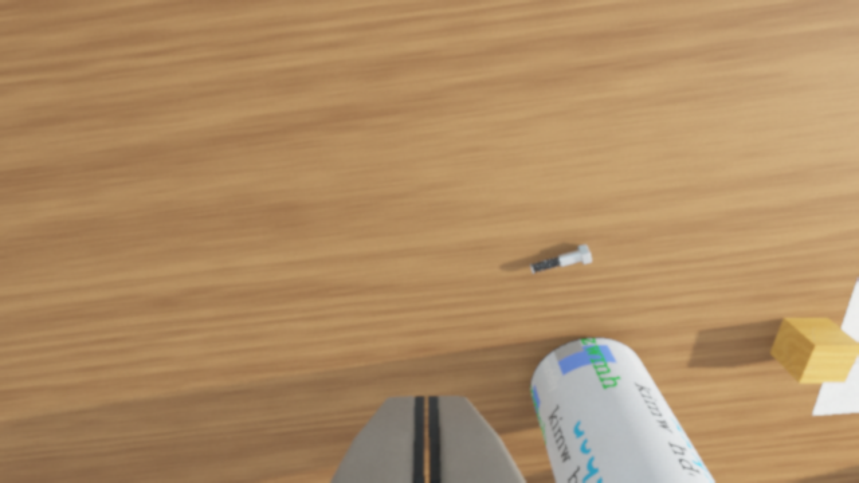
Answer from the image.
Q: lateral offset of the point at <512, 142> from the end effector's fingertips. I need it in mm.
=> right: 42mm
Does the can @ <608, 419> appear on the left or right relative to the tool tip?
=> right
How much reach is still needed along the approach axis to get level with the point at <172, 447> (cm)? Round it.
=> approximately 15cm
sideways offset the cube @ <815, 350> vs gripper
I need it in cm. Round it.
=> right: 20cm
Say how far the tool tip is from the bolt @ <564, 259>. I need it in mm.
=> approximately 169mm
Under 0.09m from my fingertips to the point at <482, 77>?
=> no
